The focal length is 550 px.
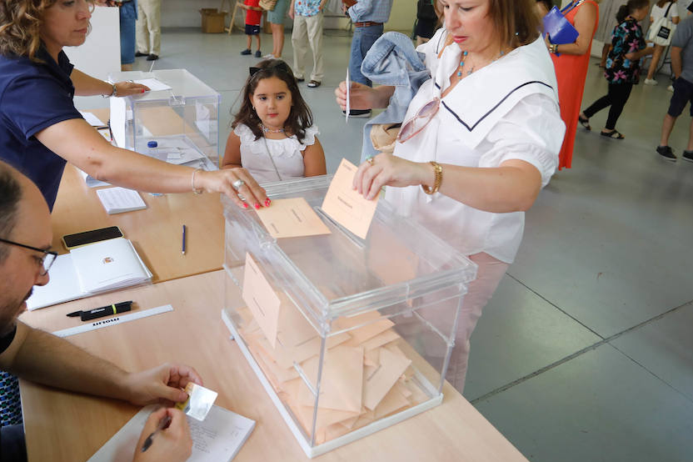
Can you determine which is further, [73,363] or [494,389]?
[494,389]

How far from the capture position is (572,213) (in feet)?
12.8

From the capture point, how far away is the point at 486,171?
113 cm

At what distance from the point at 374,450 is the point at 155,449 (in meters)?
0.40

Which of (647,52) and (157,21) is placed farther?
(647,52)

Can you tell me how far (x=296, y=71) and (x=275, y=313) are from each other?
19.1 ft

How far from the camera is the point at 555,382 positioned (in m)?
2.40

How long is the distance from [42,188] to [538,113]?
1.29 m

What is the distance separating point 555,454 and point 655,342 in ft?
3.31

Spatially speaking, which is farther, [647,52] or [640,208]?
[647,52]

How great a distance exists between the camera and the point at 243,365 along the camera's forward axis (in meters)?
1.24

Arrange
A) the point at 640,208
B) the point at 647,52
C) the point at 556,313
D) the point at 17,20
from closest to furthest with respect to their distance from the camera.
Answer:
the point at 17,20 < the point at 556,313 < the point at 640,208 < the point at 647,52

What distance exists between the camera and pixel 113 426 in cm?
107

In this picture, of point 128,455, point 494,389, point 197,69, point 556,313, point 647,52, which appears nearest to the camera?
point 128,455

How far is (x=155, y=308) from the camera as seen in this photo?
140 cm

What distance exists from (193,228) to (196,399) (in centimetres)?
85

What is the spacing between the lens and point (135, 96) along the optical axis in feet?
6.88

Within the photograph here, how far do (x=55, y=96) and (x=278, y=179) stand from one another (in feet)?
3.71

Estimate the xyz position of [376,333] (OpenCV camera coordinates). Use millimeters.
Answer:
(59, 199, 1122)

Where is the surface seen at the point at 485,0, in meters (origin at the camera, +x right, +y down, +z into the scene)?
(0.32, -0.53, 1.21)

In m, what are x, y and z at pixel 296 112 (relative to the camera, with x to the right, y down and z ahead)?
(-0.21, -0.49, 2.19)

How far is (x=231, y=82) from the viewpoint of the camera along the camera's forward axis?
5782 mm

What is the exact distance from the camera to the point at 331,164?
404 centimetres
